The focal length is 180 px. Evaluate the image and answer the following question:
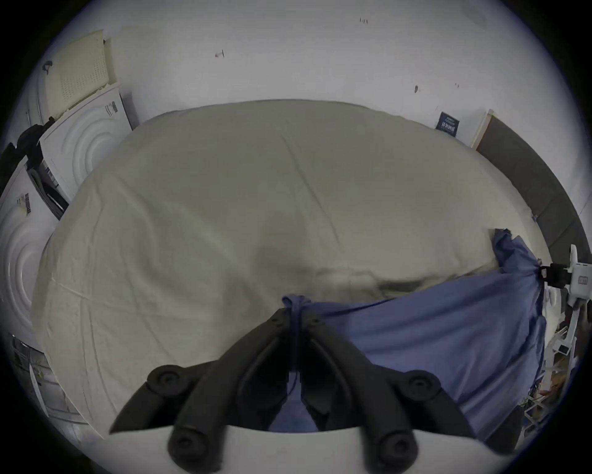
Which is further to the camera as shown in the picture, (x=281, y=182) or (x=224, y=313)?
(x=281, y=182)

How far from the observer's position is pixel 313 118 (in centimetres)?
44.7

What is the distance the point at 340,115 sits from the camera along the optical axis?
49.3 centimetres

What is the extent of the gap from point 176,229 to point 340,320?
0.719 ft

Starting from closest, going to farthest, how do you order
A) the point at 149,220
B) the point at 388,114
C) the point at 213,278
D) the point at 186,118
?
the point at 213,278 < the point at 149,220 < the point at 186,118 < the point at 388,114

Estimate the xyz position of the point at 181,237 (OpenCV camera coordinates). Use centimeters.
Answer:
(-14.2, 0.0, 18.7)

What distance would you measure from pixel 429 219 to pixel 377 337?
202 mm

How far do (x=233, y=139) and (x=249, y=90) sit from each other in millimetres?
576

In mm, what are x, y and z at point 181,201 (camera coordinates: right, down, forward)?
(-171, -54, 221)

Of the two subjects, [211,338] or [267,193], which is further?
[267,193]

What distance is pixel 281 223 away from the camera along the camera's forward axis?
20.4 cm

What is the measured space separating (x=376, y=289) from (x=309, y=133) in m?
0.365

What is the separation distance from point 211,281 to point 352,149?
349mm

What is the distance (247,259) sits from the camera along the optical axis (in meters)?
0.177

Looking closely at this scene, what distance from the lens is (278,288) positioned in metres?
0.162

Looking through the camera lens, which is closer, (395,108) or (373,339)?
(373,339)

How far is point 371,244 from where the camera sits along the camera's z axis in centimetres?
19.5

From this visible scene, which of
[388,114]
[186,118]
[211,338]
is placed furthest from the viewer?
[388,114]

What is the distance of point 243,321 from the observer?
0.468ft

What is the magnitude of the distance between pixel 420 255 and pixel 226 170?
1.044 ft

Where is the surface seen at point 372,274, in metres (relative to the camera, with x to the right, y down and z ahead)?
(0.082, 0.039, 0.175)

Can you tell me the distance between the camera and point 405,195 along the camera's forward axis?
0.254 m

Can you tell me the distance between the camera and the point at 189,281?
158 millimetres
